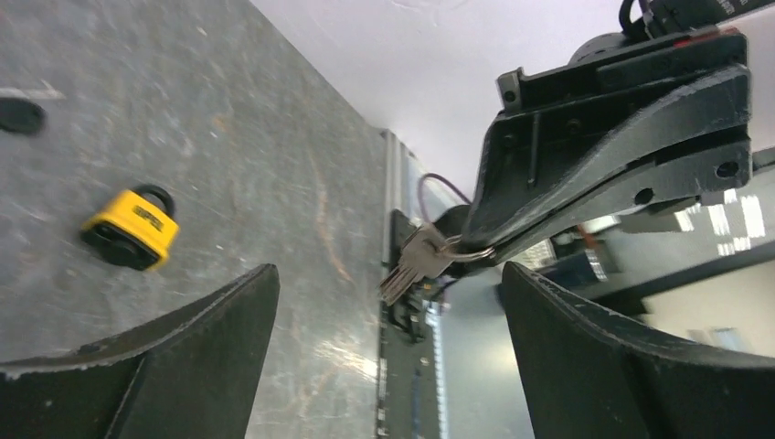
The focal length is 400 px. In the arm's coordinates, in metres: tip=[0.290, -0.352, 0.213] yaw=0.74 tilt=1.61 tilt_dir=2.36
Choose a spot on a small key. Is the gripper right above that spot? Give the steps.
Small key: at (423, 262)
Where the gripper would land: (138, 397)
Error right in the picture ≈ 0.012 m
Error up in the picture ≈ 0.006 m
Picture right, in the arm's axes = (cos(yaw), sin(yaw)) = (cos(0.74), sin(0.74)) = (0.738, 0.674)
Picture up, in the arm's axes = (-sin(yaw), cos(yaw)) = (-0.674, 0.738)
Move = error right · picture right + error up · picture up = 0.012 · (0.738, 0.674) + 0.006 · (-0.674, 0.738) = (0.005, 0.013) m
New position = tip + move = (0.290, -0.352) + (0.005, 0.013) = (0.295, -0.339) m
Distance to move = √(0.005² + 0.013²) = 0.014 m
Lined up (within 0.02 m)? 0.014 < 0.02, so yes
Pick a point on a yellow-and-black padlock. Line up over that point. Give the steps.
Yellow-and-black padlock: at (130, 232)
Where the gripper would land: (138, 397)
Error right in the picture ≈ -0.055 m
Error up in the picture ≈ 0.082 m
Picture right, in the arm's axes = (cos(yaw), sin(yaw)) = (cos(0.74), sin(0.74)) = (0.738, 0.674)
Picture up, in the arm's axes = (-sin(yaw), cos(yaw)) = (-0.674, 0.738)
Move = error right · picture right + error up · picture up = -0.055 · (0.738, 0.674) + 0.082 · (-0.674, 0.738) = (-0.096, 0.023) m
New position = tip + move = (0.290, -0.352) + (-0.096, 0.023) = (0.194, -0.329) m
Distance to move = √((-0.096)² + 0.023²) = 0.099 m
Lined up already (within 0.02 m)? 0.099 ≥ 0.02, so no
